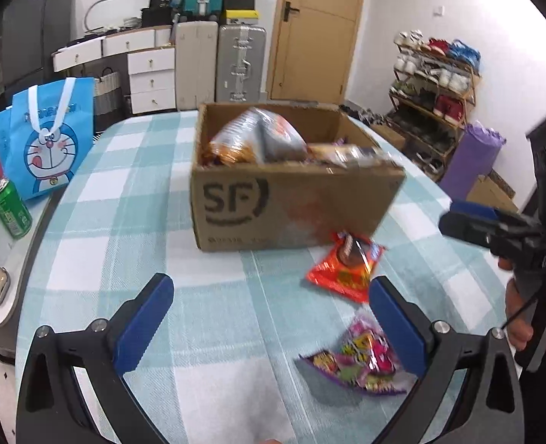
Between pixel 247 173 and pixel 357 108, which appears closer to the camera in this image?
pixel 247 173

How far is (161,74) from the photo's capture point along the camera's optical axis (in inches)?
62.42

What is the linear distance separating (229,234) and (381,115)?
8.411 feet

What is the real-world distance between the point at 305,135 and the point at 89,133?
0.576m

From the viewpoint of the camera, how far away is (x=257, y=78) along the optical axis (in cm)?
185.6

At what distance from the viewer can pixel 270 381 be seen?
18.6 centimetres

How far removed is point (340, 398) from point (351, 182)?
0.732 ft

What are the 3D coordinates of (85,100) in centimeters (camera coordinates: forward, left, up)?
(41.6, 50.9, 32.1)

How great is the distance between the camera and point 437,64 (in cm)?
123.8

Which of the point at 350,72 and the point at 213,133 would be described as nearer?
the point at 213,133

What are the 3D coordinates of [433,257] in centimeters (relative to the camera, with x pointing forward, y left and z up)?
(32.0, -26.5, -6.2)

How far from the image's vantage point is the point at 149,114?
5.941 feet

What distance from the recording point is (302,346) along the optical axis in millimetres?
216

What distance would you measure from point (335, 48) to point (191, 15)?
5.567ft

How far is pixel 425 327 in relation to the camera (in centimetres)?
6.4

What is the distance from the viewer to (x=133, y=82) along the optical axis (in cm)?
154.4

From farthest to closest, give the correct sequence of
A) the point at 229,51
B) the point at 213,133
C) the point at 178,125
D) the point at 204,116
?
the point at 229,51 > the point at 178,125 > the point at 213,133 > the point at 204,116

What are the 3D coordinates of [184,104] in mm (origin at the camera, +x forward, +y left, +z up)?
(1857, 818, 1077)

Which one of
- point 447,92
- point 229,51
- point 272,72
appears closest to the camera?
point 447,92

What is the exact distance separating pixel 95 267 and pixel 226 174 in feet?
0.723

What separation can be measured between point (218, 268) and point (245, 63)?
2055 millimetres

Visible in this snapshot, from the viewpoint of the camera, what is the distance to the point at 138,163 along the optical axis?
1.344 ft
